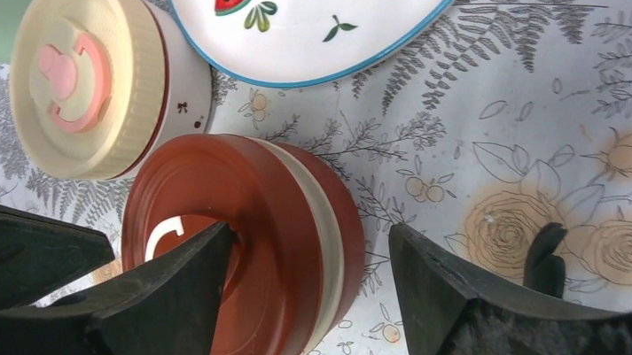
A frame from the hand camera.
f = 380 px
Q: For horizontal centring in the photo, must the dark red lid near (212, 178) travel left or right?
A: right
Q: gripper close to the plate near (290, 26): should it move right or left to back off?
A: right
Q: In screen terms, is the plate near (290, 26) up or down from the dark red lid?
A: up
